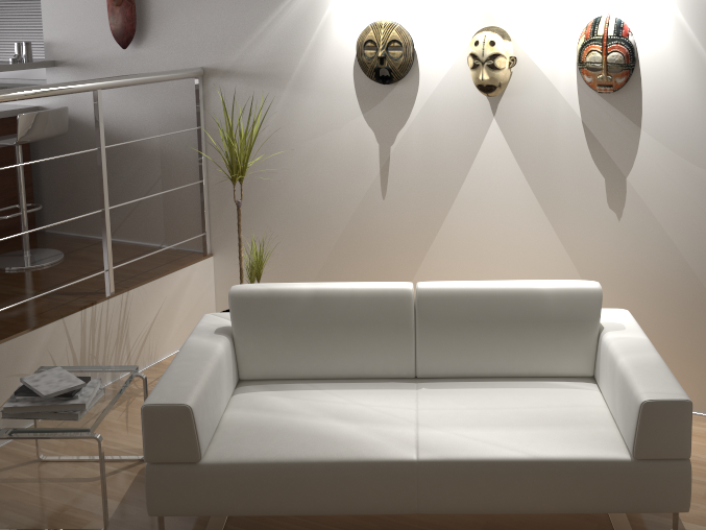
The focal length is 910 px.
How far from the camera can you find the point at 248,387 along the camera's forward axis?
3.61 metres

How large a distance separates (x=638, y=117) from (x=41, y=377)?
8.63 ft

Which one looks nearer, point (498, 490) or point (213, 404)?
point (498, 490)

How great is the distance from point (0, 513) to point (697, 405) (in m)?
2.88

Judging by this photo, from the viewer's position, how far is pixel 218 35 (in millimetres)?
4833

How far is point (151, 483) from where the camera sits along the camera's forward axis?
3.13 m

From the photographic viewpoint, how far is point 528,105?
13.5 feet

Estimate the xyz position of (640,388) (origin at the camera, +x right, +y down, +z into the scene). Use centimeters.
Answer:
(94, 40, 302)

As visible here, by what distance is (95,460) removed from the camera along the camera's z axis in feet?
12.9

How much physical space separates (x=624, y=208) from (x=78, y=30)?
3.29m

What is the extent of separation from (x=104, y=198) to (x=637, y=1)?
2630 millimetres

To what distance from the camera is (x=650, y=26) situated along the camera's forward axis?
3.75 meters

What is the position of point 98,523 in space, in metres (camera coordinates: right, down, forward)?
(-0.91, 0.91, 3.50)

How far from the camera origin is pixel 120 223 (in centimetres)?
551

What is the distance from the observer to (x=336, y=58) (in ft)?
14.9

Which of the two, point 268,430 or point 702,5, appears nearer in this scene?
point 268,430

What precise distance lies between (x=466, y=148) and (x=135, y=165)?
208 centimetres

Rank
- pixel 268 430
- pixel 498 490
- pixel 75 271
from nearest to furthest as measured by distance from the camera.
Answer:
pixel 498 490
pixel 268 430
pixel 75 271

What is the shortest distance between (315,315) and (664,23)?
190cm

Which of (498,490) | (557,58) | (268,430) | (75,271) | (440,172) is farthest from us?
(75,271)

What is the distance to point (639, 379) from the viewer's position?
3088 millimetres

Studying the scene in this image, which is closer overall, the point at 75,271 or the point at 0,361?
the point at 0,361

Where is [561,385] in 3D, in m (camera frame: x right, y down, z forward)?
(0.79, 0.45, 3.51)
